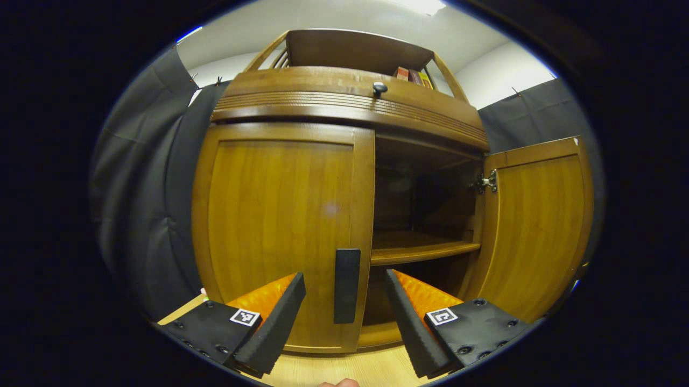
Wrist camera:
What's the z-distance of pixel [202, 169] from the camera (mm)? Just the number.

204

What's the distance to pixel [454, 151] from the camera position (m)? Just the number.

0.296

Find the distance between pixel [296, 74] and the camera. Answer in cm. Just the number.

24.7

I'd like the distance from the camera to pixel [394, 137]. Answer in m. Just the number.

0.275

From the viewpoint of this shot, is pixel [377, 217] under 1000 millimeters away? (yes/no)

Yes

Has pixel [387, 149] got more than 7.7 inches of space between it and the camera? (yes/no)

Yes

